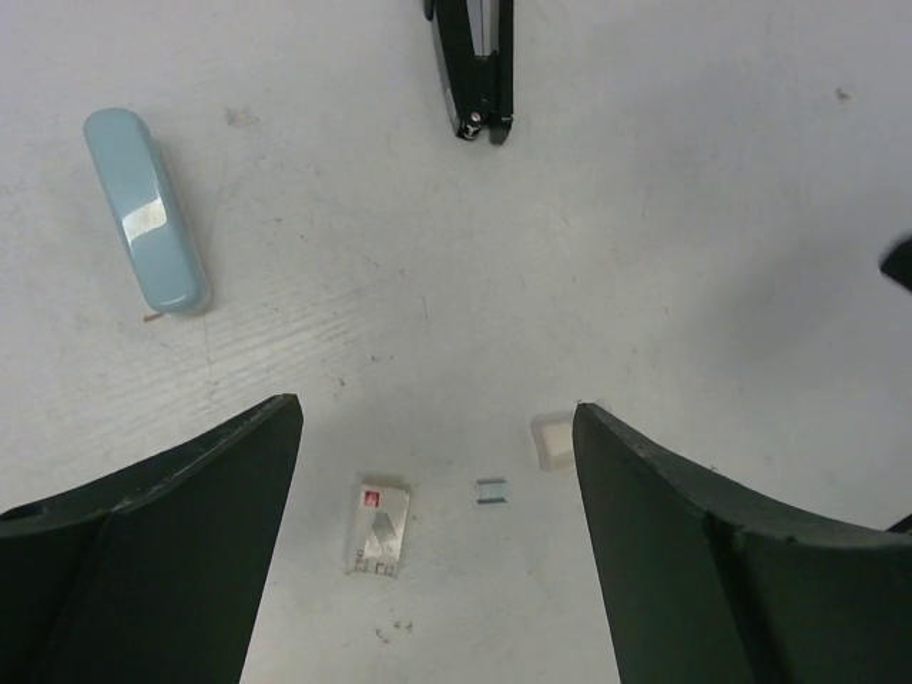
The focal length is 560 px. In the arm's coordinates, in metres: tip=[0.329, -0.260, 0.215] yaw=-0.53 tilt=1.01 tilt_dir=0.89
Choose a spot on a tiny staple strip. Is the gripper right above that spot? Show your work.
Tiny staple strip: pixel (493, 490)
Spot straight below the gripper: (373, 410)
Error right in the image ≈ 0.076 m
Error up in the image ≈ -0.051 m
Image right, in the arm's axes = (cos(yaw), sin(yaw)) = (cos(-0.53), sin(-0.53)) = (0.863, -0.506)
Image up, in the arm's axes = (-sin(yaw), cos(yaw)) = (0.506, 0.863)
Move = error right × image right + error up × image up = 0.076 × (0.863, -0.506) + (-0.051) × (0.506, 0.863) = (0.040, -0.082) m
New position = tip + move = (0.329, -0.260) + (0.040, -0.082) = (0.369, -0.342) m
Length of the move = √(0.040² + (-0.082)²) = 0.091 m
Lined up (within 0.02 m)? 0.091 ≥ 0.02, so no
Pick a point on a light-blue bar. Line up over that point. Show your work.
Light-blue bar: pixel (143, 213)
Spot straight below the gripper: (373, 410)
Error right in the image ≈ -0.122 m
Error up in the image ≈ 0.098 m
Image right, in the arm's axes = (cos(yaw), sin(yaw)) = (cos(-0.53), sin(-0.53)) = (0.863, -0.506)
Image up, in the arm's axes = (-sin(yaw), cos(yaw)) = (0.506, 0.863)
Move = error right × image right + error up × image up = -0.122 × (0.863, -0.506) + 0.098 × (0.506, 0.863) = (-0.056, 0.146) m
New position = tip + move = (0.329, -0.260) + (-0.056, 0.146) = (0.273, -0.114) m
Length of the move = √((-0.056)² + 0.146²) = 0.156 m
Lined up before moving (within 0.02 m)? 0.156 ≥ 0.02, so no
